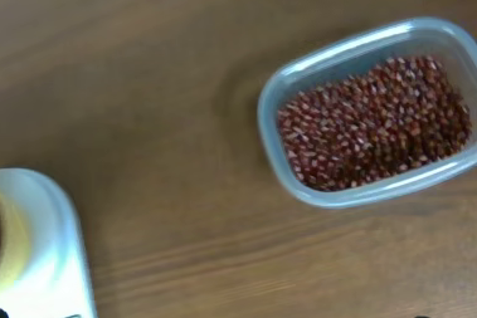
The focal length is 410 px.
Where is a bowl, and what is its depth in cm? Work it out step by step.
Location: (418, 35)
Opposite edges: (352, 36), (411, 193)
Apparent size = sqrt((411 - 352)^2 + (193 - 36)^2) = 168 px
True size: about 12.5 cm
Distance from the camera = focal length * true size / apparent size = 410 * 12.5 / 168 = 30.5 cm
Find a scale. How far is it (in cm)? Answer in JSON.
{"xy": [48, 302], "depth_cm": 37.2}
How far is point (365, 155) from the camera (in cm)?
32.8
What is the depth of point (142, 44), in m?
0.445
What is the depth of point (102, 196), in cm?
41.2
